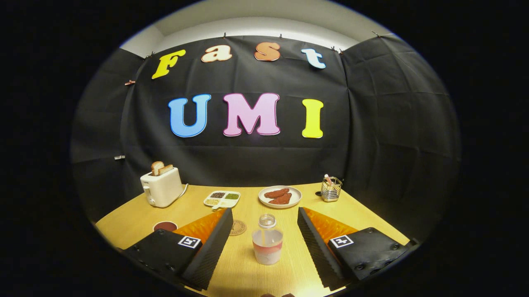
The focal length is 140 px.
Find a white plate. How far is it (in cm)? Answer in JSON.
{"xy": [296, 194], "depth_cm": 60.1}
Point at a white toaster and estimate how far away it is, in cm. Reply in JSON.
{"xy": [162, 186], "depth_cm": 42.7}
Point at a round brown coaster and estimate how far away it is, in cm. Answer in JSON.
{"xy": [239, 226], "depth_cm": 36.3}
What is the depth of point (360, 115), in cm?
76.6
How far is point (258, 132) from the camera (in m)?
0.79
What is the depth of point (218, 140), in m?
0.77
